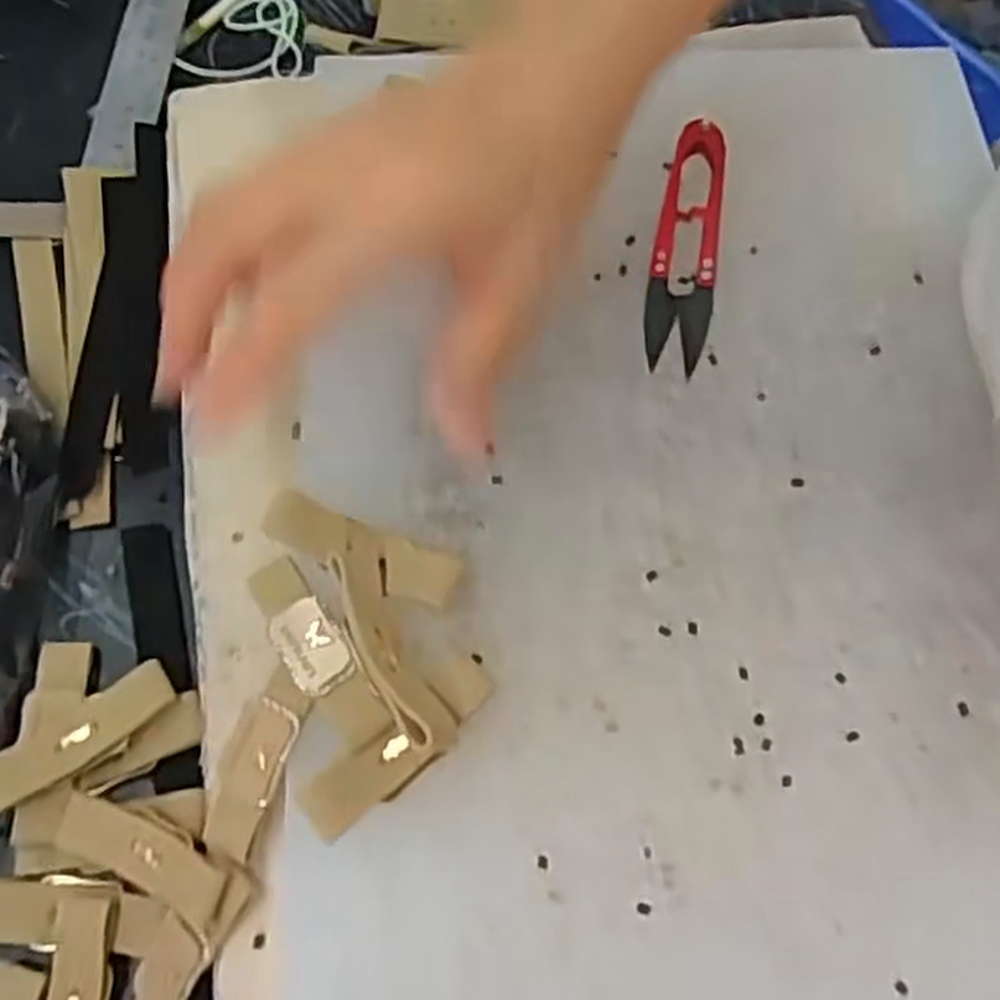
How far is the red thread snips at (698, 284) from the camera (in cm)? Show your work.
Edge pixels: (692, 119), (657, 368)
Actual size ≈ 8.9 cm
Size in the image = √((692 − 657)² + (368 − 119)²) = 251 px
Focal length ≈ 990 px
Depth = focal length × actual size / size in the image = 990 × 8.9 / 251 = 35.1 cm
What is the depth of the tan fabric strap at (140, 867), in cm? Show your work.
Edge pixels: (64, 808), (221, 901)
Actual size ≈ 5.2 cm
Size in the image = √((221 − 64)² + (901 − 808)²) = 182 px
Depth = focal length × actual size / size in the image = 990 × 5.2 / 182 = 28.3 cm
